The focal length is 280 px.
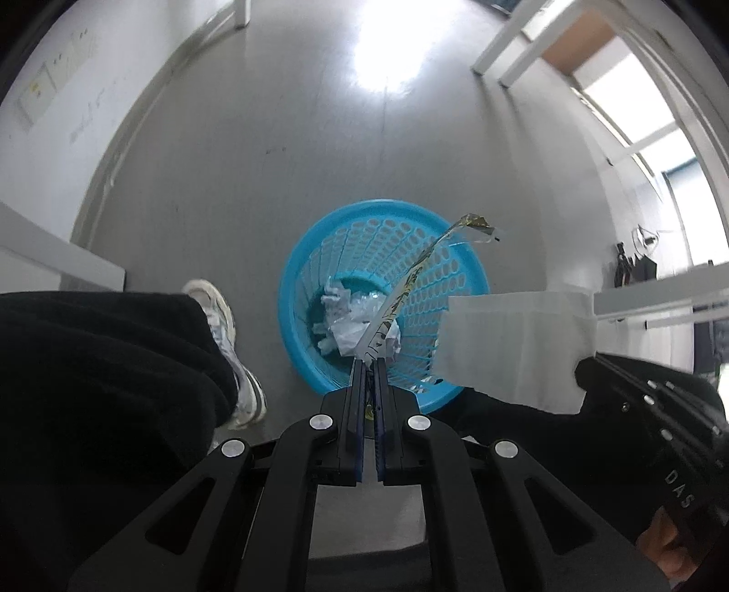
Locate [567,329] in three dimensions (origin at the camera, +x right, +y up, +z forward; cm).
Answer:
(11.6, -1.5, 13.3)

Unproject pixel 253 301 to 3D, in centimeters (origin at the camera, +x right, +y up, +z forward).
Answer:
(-22.2, 0.5, 51.7)

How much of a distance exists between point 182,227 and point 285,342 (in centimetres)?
42.0

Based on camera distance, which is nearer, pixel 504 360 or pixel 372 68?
pixel 504 360

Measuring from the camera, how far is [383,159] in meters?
0.644

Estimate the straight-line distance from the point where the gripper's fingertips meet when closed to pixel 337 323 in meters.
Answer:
0.375

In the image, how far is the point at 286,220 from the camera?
0.557m

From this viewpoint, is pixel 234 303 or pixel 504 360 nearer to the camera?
pixel 504 360

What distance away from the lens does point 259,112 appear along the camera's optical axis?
0.574 meters

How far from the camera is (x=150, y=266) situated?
462mm

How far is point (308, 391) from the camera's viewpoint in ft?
1.712

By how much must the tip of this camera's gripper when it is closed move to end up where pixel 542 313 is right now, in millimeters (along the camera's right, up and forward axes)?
(104, 29, 14)

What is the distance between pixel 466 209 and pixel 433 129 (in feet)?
0.914

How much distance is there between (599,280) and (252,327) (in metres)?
1.193

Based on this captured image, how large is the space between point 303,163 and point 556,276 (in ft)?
2.636

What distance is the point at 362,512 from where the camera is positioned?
1.644 ft

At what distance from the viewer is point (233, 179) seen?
537 mm

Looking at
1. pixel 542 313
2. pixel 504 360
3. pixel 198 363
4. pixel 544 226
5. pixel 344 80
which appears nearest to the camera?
pixel 542 313

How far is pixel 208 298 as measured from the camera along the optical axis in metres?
0.437

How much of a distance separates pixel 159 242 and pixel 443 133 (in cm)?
81.0

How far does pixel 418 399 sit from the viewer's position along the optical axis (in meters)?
0.329

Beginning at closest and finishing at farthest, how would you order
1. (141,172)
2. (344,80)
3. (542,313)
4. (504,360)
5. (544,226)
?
(542,313) < (504,360) < (141,172) < (344,80) < (544,226)

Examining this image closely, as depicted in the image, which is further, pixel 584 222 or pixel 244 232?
pixel 584 222

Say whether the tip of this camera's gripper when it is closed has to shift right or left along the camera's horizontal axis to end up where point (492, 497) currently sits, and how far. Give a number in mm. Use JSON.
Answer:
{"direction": "right", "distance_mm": 35}

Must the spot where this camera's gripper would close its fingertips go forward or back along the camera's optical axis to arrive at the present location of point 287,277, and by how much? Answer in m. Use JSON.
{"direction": "forward", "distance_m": 0.173}

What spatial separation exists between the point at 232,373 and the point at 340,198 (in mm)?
428

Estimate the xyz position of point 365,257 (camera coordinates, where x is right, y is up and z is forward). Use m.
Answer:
(-0.004, 0.081, 0.485)
